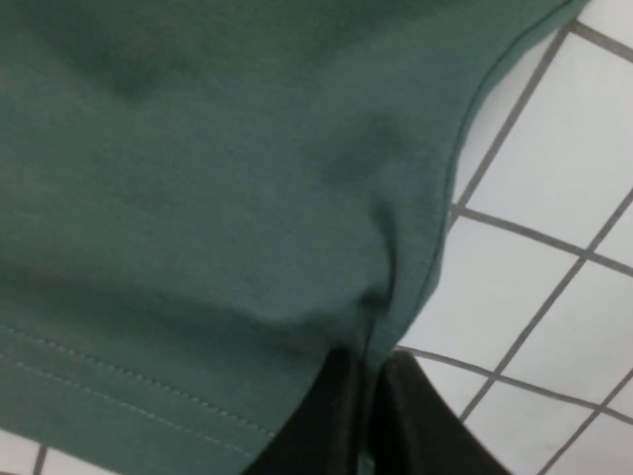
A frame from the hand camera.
please estimate depth for the spot at pixel (296, 90)
[1] 12.8 cm [2] 4.0 cm [3] 7.2 cm
1

Nearer to camera: the spot at pixel (137, 121), or the spot at pixel (575, 212)?
[1] the spot at pixel (575, 212) [2] the spot at pixel (137, 121)
2

What's the depth to the spot at pixel (611, 105)?
[1] 20.7 cm [2] 10.5 cm [3] 29.0 cm [4] 14.8 cm
4

What depth does the camera see the spot at pixel (167, 148) at?
[1] 13.5 cm [2] 7.4 cm
1

Checking: how far is the spot at pixel (578, 31) from my camera right now?
[1] 13.5 cm [2] 25.3 cm
1

